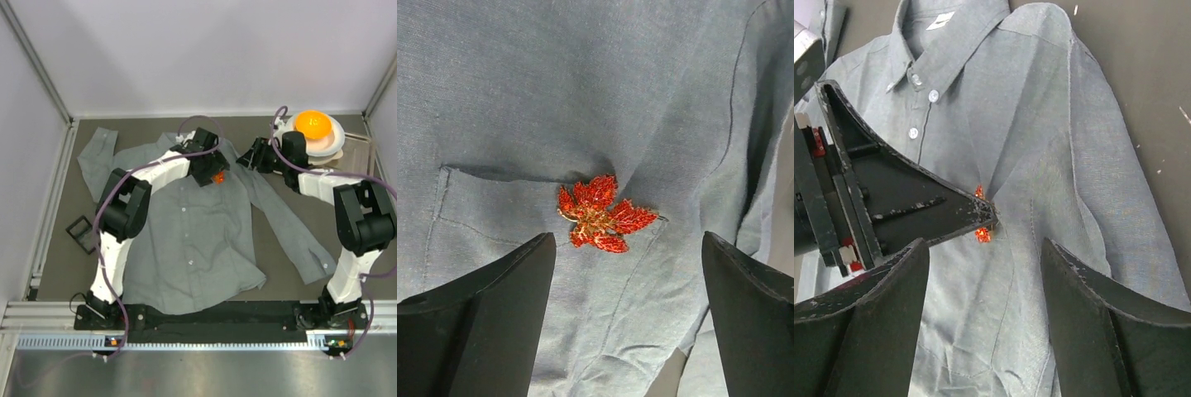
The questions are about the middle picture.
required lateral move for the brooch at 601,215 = left
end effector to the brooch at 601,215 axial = 0.01 metres
